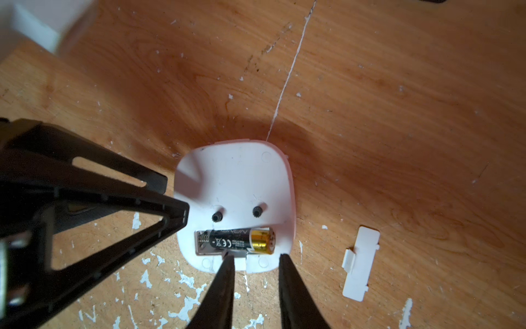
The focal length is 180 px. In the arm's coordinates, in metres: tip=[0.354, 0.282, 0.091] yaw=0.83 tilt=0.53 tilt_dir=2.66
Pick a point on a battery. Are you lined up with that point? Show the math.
Battery: at (254, 240)
Spot straight below the gripper: (264, 246)
Error right in the image ≈ -0.006 m
Error up in the image ≈ 0.002 m
Image right, in the arm's axes = (cos(yaw), sin(yaw)) = (cos(0.83), sin(0.83)) = (0.675, 0.738)
Image up, in the arm's axes = (-sin(yaw), cos(yaw)) = (-0.738, 0.675)
Move = error right * image right + error up * image up = -0.006 * (0.675, 0.738) + 0.002 * (-0.738, 0.675) = (-0.006, -0.003) m
Target = tip + move = (0.354, 0.282) + (-0.006, -0.003) = (0.348, 0.279) m
Distance to move = sqrt((-0.006)^2 + (-0.003)^2) = 0.007 m
Lined up (within 0.02 m)? 0.007 < 0.02, so yes
